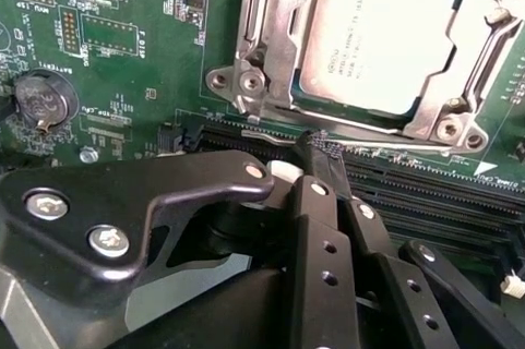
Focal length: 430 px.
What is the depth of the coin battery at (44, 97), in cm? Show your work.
Physical size ≈ 2.2 cm
Endpoints: (31, 71), (58, 125)
Size in the image = √((58 - 31)² + (125 - 71)²) = 60 px
Depth = focal length · physical size / size in the image = 430 · 2.2 / 60 = 15.8 cm
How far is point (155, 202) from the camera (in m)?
0.09
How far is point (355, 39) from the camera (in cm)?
13.2
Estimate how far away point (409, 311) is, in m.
0.09
